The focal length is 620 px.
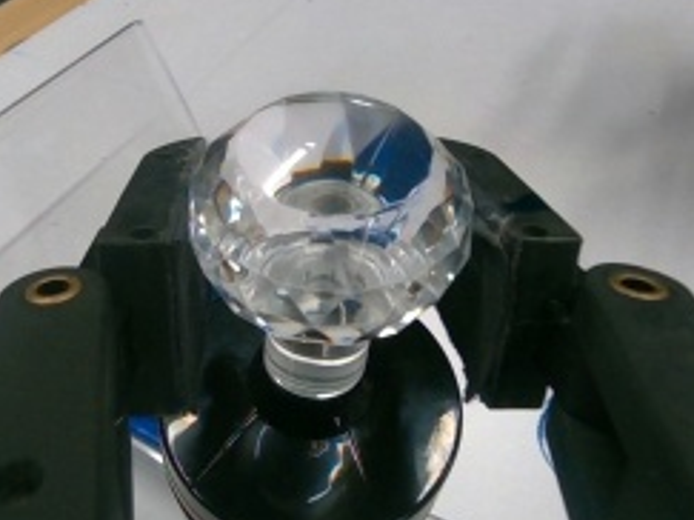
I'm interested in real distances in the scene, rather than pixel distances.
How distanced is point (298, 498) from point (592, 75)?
0.38m

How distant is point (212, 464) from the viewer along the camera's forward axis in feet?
0.34

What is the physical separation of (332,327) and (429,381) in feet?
0.14

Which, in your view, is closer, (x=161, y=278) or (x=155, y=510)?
(x=161, y=278)

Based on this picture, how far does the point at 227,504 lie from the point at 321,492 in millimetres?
16

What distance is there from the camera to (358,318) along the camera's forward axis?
0.08 meters

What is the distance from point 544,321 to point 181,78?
361 millimetres

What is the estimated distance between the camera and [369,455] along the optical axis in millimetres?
110

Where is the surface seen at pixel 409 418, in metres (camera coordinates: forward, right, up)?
(0.114, 0.011, -0.028)

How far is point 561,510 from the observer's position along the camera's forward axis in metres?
0.23

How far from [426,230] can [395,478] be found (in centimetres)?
4.9

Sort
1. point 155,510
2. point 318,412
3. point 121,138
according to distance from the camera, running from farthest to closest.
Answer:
point 121,138 > point 155,510 > point 318,412

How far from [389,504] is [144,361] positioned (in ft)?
0.17

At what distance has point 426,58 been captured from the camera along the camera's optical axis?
41.8cm

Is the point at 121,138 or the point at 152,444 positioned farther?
the point at 121,138

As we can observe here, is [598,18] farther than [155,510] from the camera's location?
Yes

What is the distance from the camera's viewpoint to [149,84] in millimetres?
271

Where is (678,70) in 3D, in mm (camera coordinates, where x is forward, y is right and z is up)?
(415, 211, 123)

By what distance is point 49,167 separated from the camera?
23.7 cm

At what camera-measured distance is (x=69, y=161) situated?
245mm

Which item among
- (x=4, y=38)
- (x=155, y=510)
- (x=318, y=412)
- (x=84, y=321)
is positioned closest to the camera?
(x=84, y=321)

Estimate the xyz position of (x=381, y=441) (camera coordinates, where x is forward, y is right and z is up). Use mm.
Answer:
(111, 6, -32)

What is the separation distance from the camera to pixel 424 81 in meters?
0.40
